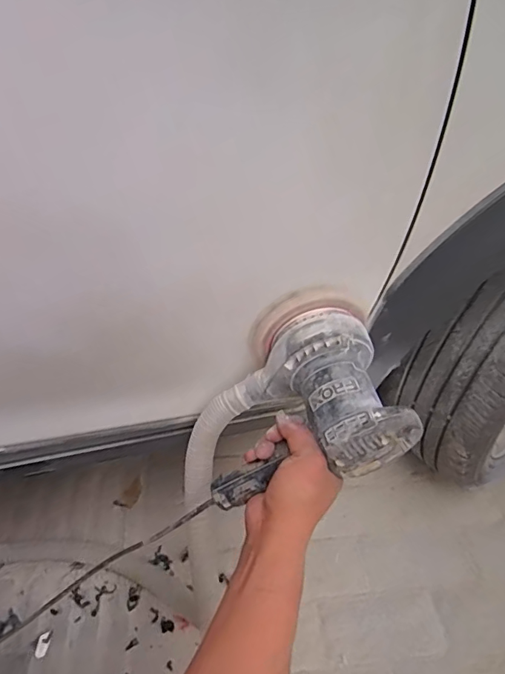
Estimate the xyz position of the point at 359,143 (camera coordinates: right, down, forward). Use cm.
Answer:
(10.6, -19.2, 46.7)

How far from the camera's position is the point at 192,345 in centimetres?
56.7

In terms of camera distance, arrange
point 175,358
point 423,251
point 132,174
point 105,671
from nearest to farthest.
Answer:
point 132,174 → point 423,251 → point 175,358 → point 105,671

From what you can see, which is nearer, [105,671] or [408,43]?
[408,43]

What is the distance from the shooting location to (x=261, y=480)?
48.4 cm

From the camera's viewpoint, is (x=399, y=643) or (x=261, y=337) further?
(x=399, y=643)

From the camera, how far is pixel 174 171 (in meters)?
0.442

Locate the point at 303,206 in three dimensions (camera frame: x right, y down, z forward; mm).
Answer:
(55, -141, 509)

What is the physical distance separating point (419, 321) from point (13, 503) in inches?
32.83

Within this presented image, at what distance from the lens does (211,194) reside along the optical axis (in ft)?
1.564

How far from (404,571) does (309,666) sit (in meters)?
0.229

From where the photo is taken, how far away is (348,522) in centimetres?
88.9

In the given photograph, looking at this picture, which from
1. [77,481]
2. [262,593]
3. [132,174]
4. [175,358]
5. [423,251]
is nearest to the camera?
[262,593]

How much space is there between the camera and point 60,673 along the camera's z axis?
0.716 metres

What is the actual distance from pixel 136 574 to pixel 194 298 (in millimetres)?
553

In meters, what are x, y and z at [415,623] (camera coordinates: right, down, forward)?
(0.267, 0.471, 0.771)

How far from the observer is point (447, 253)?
0.516 metres

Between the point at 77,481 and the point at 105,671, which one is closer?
the point at 105,671

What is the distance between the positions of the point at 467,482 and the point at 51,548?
73.8cm

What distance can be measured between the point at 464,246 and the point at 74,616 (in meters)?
0.806

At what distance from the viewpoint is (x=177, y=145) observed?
428 millimetres

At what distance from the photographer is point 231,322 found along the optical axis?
1.850ft

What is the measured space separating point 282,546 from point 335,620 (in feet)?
1.534
